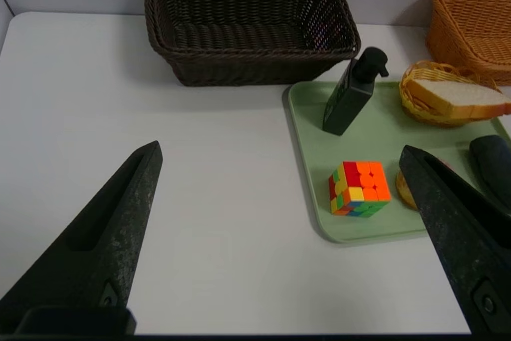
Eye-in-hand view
Quick check: width of the puzzle cube (millimetres)? Just the number.
Answer: 74
Let me know the depth of the tray at <383, 129>. Answer in millimetres. Just the number.
Answer: 520
